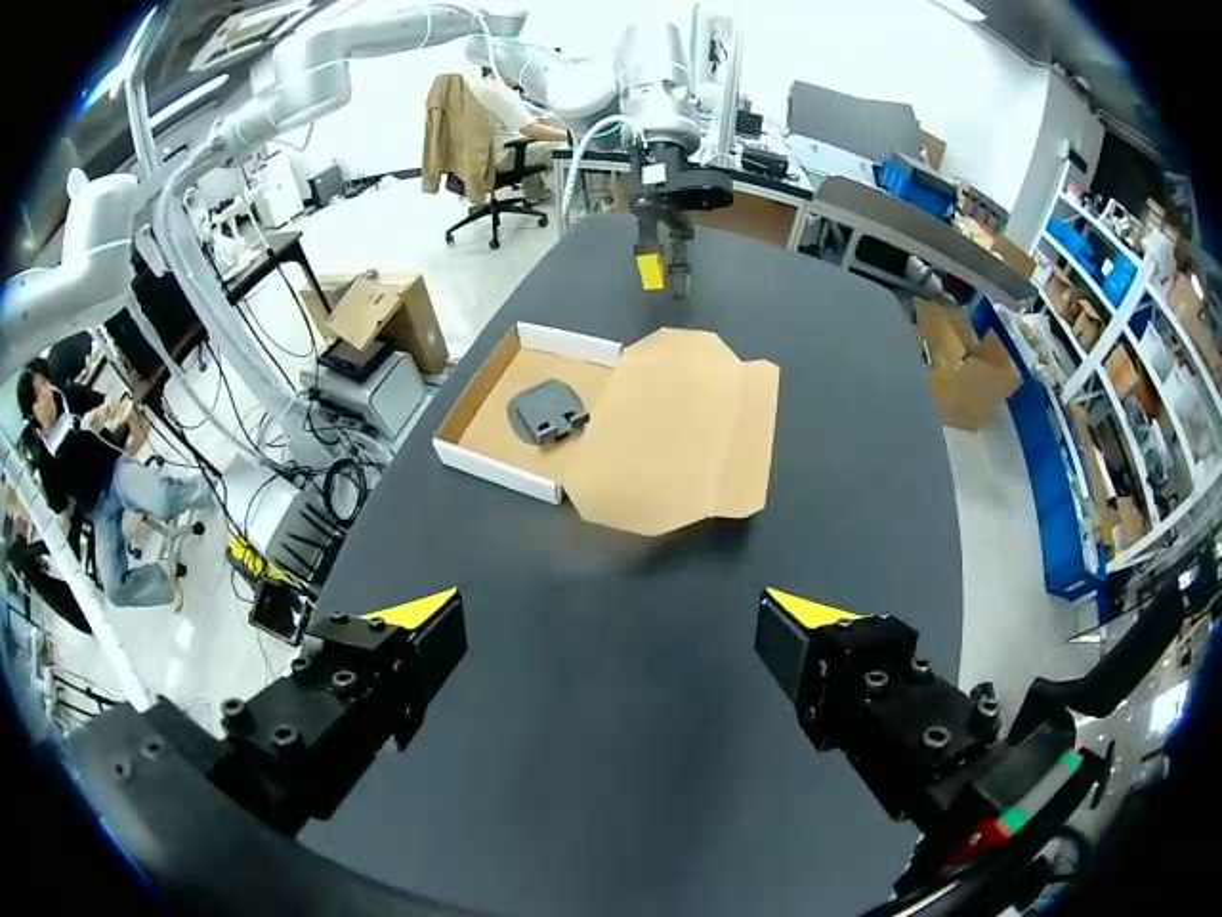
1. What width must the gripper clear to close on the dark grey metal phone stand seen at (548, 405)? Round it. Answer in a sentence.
My estimate is 8 cm.
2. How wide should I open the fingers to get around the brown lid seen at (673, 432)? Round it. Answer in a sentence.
My estimate is 17 cm.
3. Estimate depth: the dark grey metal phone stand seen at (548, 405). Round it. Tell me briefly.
43 cm from the camera.
